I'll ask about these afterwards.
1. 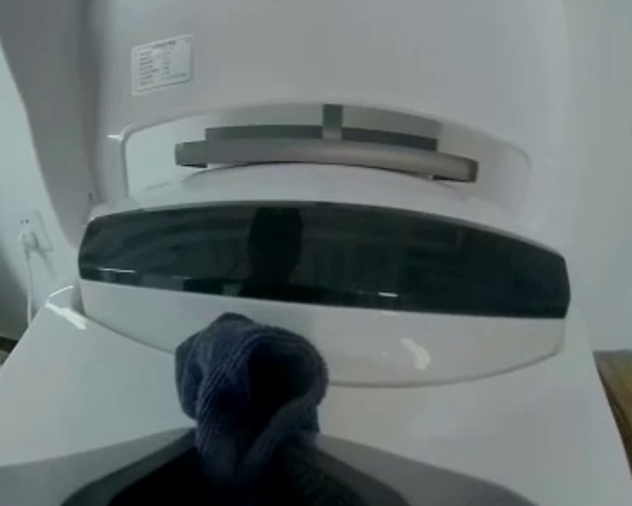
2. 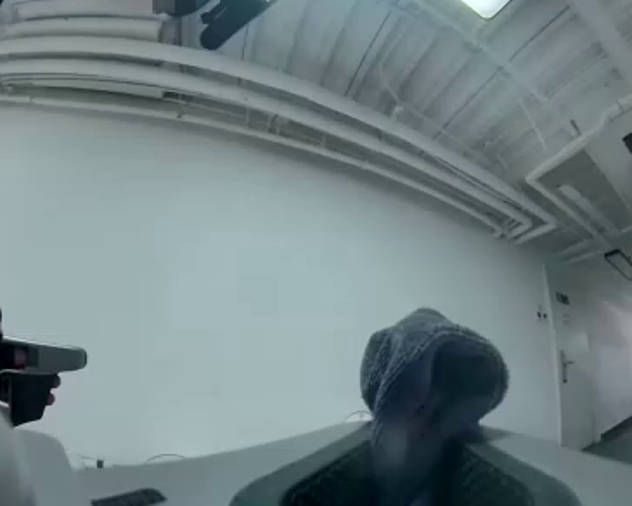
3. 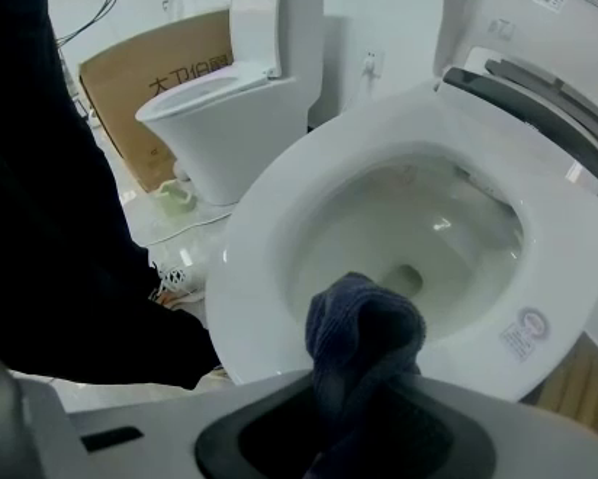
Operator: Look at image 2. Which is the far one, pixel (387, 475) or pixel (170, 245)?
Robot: It's pixel (170, 245).
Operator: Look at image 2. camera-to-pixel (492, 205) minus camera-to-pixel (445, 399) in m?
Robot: It's 1.676 m farther away.
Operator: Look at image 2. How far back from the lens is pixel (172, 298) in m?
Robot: I'd estimate 1.297 m.
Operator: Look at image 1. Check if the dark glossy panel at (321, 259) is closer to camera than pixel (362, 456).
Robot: no
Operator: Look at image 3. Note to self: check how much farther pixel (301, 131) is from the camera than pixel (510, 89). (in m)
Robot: Approximately 0.619 m.
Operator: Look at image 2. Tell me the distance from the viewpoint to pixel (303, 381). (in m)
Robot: Approximately 1.248 m.
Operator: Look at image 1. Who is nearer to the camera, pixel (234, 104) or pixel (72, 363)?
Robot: Should be pixel (72, 363).
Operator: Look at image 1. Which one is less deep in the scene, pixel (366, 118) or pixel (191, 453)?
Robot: I'd say pixel (191, 453).
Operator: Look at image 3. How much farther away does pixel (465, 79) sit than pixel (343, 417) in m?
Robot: 0.183 m behind.
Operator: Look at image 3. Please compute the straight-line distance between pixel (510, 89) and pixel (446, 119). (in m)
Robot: Looks like 0.124 m.
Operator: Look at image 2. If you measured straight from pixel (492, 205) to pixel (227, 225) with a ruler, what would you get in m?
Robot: Approximately 1.882 m.
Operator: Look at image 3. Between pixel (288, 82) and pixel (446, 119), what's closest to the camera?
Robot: Pixel (446, 119) is closest.
